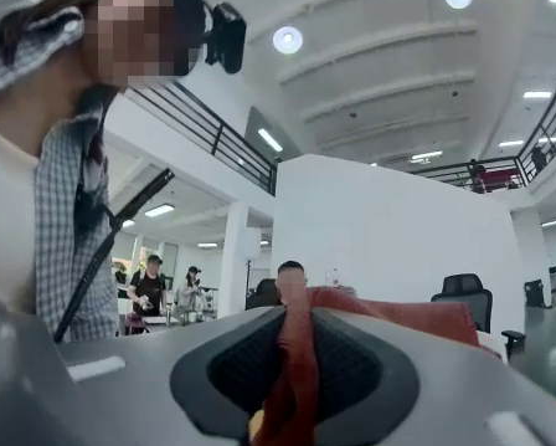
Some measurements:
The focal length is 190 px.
Is the spot at (431, 175) further away from the camera than the spot at (380, 128)? Answer yes or no.
Answer: No.
In this picture, how far from the camera is the spot at (403, 91) in meters?
Answer: 3.16
From where this photo was taken, how far away is the spot at (227, 124) in meters?
Answer: 3.10
Which would the camera see as farther away: the spot at (444, 162) or the spot at (226, 83)?
Answer: spot at (444, 162)
What distance separates the spot at (444, 162) from the spot at (380, 128) in meters?
Answer: 2.20
How far is the spot at (403, 91) to the spot at (227, 124) in meters?
Answer: 3.99
